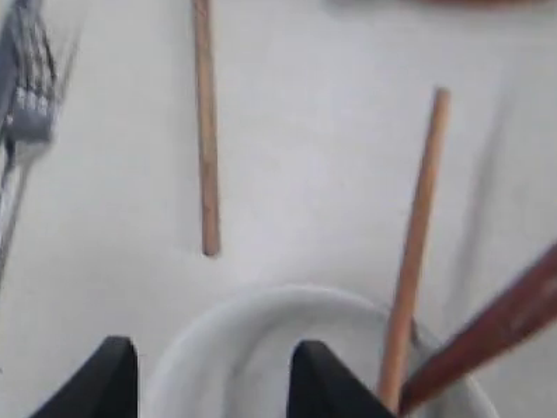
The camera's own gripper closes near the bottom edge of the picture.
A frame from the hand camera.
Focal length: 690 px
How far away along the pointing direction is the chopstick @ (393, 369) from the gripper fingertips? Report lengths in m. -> 0.078 meters
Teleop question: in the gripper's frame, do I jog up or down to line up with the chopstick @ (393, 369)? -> down
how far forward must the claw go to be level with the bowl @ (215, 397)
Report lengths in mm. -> 129 millimeters
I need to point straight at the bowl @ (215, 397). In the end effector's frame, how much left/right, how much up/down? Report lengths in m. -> 0.008 meters to the right / 0.089 meters down
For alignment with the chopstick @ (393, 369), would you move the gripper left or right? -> right
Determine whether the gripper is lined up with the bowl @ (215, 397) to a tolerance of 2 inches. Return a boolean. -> false
